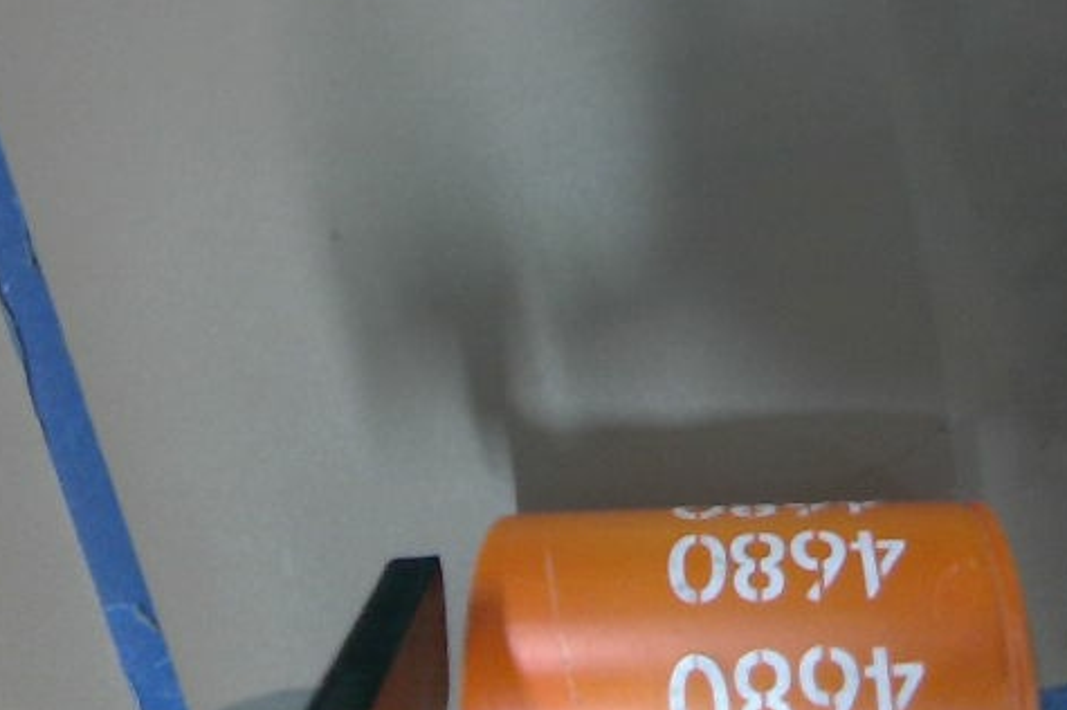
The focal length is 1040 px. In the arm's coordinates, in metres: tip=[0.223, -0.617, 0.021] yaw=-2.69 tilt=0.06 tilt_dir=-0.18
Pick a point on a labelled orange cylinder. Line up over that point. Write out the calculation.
Labelled orange cylinder: at (863, 619)
Spot straight below the gripper: (754, 575)
Gap right in the picture: about 0.015 m
Gap up in the picture: about 0.001 m
Picture right, in the arm's axes = (cos(yaw), sin(yaw)) = (cos(-2.69), sin(-2.69)) = (-0.900, -0.436)
Picture up, in the arm's axes = (-sin(yaw), cos(yaw)) = (0.436, -0.900)
Move = gap right * picture right + gap up * picture up = 0.015 * (-0.900, -0.436) + 0.001 * (0.436, -0.900) = (-0.013, -0.007) m
Goal = tip + move = (0.223, -0.617) + (-0.013, -0.007) = (0.210, -0.624) m
Distance to move = sqrt((-0.013)^2 + (-0.007)^2) = 0.015 m
Already lined up (within 0.02 m)? 0.015 < 0.02, so yes
